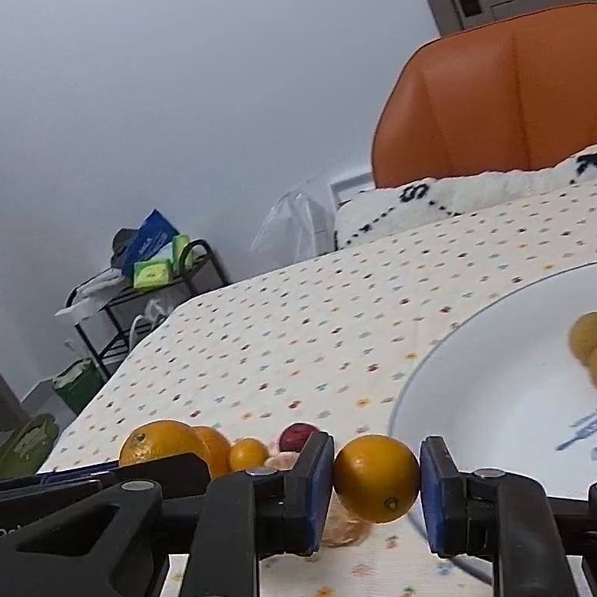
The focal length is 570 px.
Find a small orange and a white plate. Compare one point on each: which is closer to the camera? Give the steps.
Small orange: at (374, 469), depth ≈ 12.7 cm
White plate: at (506, 390), depth ≈ 28.3 cm
Comparison: 12.7 < 28.3
Answer: small orange
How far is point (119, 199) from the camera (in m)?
1.986
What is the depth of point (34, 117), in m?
1.846
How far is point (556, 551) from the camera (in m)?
0.071
